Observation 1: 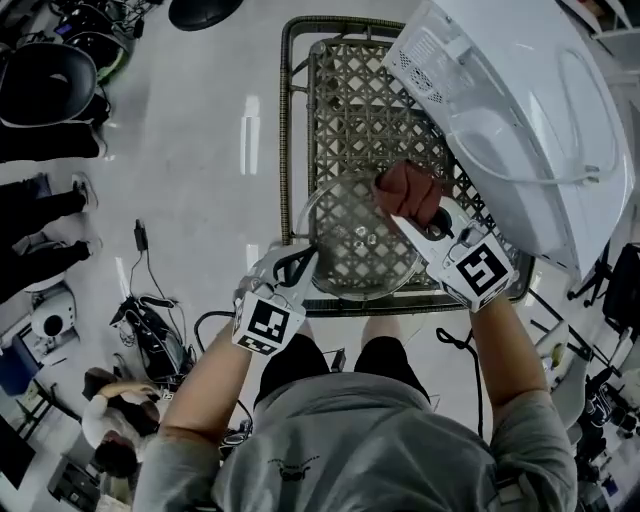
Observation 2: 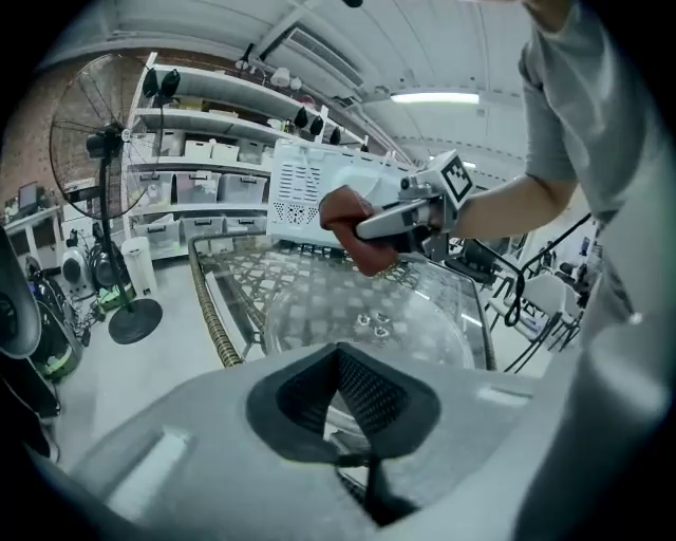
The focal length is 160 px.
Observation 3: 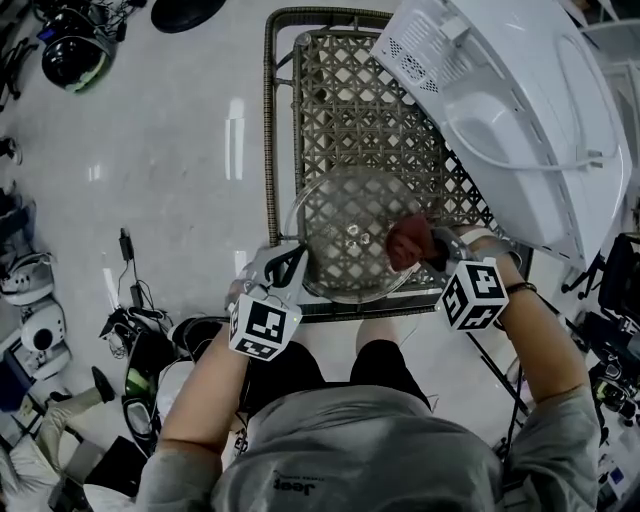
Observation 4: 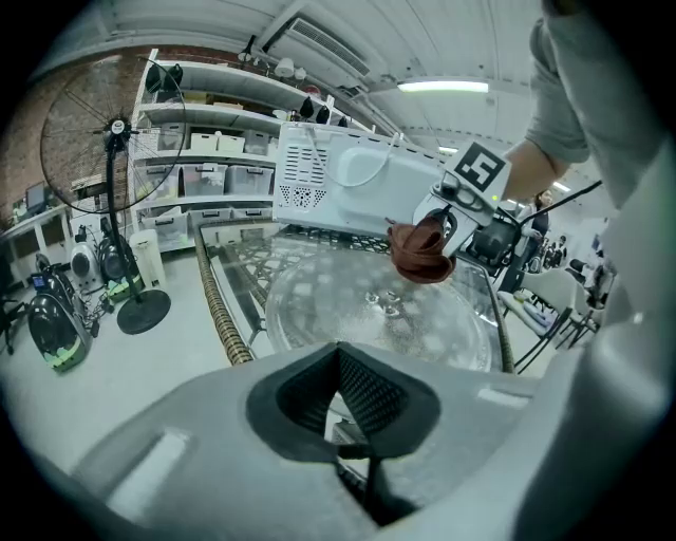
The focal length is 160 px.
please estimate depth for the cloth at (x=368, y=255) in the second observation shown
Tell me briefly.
Depth: 20.9 cm.
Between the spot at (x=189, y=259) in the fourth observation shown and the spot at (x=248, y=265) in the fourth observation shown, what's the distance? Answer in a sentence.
It's about 164.9 cm.
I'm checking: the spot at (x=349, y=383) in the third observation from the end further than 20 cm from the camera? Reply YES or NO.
NO
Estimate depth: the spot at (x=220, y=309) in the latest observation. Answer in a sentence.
The camera is 12.4 cm from the spot at (x=220, y=309) in the latest observation.
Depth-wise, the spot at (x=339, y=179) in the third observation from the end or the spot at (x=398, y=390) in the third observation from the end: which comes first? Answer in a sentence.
The spot at (x=398, y=390) in the third observation from the end is closer.
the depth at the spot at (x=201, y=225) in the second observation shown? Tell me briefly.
Depth: 121.3 cm.
